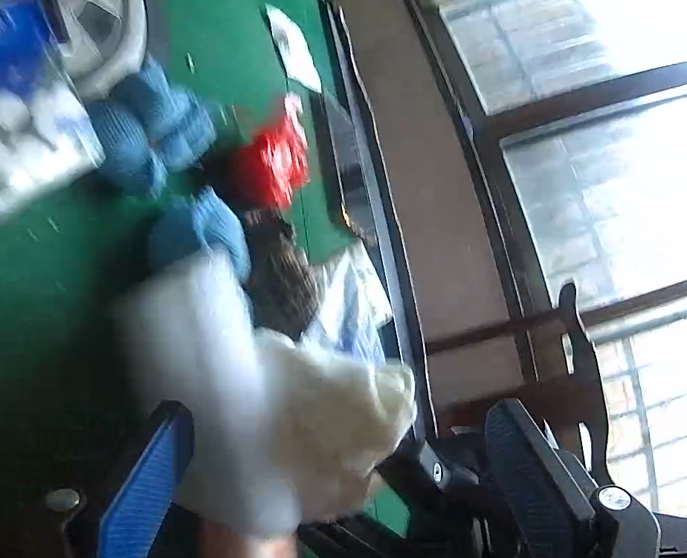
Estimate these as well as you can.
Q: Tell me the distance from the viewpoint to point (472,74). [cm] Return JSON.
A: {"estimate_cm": 142}
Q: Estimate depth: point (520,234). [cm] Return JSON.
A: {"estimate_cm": 112}
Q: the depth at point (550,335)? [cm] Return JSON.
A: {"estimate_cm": 95}
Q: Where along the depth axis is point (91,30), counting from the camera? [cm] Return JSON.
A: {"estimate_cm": 16}
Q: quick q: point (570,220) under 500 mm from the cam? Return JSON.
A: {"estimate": false}
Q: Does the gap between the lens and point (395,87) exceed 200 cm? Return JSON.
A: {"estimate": false}
